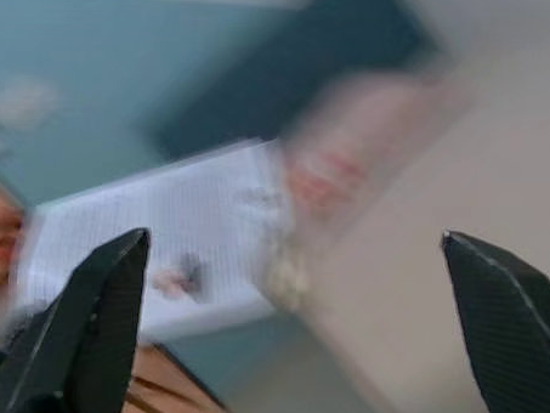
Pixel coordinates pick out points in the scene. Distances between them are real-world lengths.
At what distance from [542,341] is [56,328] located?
0.245 ft

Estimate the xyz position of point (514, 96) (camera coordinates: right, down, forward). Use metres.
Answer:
(0.412, -0.190, 0.846)

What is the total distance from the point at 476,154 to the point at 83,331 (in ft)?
2.722

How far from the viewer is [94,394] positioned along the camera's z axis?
0.076m

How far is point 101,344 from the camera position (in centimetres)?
7.9

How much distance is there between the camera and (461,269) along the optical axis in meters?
0.108

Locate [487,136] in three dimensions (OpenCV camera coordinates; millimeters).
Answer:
(355, -118, 825)

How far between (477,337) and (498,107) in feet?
2.775

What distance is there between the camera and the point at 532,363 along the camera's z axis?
0.262 feet

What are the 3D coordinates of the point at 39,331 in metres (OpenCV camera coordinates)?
(-0.036, 0.019, 0.075)

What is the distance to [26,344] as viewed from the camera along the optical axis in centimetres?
7.3

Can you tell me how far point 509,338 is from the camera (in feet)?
0.286

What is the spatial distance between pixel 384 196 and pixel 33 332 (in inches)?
32.04

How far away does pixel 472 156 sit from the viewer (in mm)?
817

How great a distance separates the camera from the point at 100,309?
0.261 feet

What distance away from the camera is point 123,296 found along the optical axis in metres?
0.091
